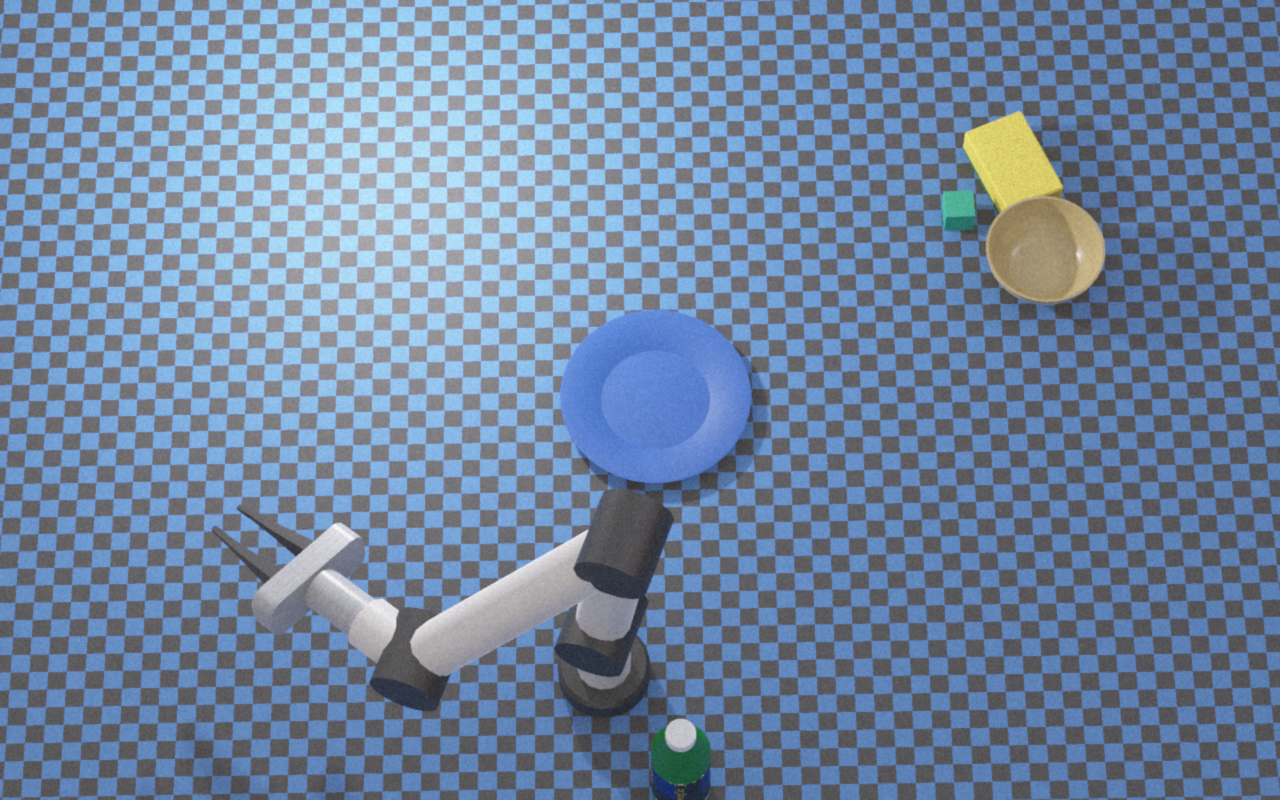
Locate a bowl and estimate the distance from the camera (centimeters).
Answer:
(1045,250), 387.9 centimeters

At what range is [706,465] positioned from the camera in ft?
12.35

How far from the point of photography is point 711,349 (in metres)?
3.82

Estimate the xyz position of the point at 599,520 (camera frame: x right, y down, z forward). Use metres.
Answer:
(-0.038, 0.114, 3.314)

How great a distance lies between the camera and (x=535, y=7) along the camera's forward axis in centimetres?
402.4

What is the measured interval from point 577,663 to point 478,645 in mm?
148

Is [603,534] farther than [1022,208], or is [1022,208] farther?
[1022,208]

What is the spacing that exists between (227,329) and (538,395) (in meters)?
0.35

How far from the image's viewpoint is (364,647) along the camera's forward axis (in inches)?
138.78

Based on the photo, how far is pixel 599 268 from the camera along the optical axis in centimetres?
388.1

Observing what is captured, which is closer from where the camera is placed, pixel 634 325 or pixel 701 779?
pixel 701 779

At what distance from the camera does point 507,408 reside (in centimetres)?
381.0

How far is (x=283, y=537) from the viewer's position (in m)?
3.62

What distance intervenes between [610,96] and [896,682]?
2.516 ft

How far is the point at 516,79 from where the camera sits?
3.98m

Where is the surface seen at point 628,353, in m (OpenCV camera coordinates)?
(-0.013, -0.051, 3.830)

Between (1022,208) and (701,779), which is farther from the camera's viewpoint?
(1022,208)

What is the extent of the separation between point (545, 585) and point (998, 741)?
22.32 inches

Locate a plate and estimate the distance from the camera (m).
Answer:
[655,396], 3.809 m
